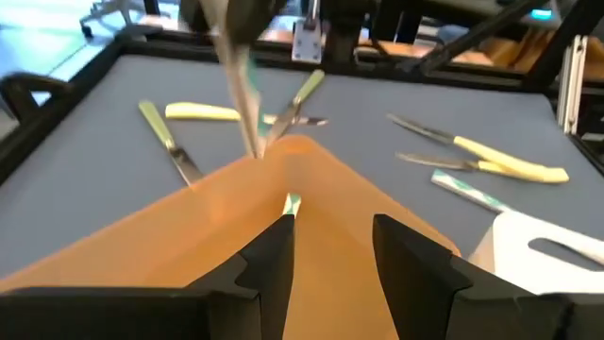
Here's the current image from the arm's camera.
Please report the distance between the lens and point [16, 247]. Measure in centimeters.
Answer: 26.0
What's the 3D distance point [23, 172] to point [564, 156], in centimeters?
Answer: 68.1
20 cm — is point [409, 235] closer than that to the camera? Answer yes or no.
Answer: yes
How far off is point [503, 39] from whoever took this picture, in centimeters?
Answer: 78.2
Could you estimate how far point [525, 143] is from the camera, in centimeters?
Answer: 44.8
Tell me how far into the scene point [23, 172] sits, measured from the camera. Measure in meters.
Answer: 0.315
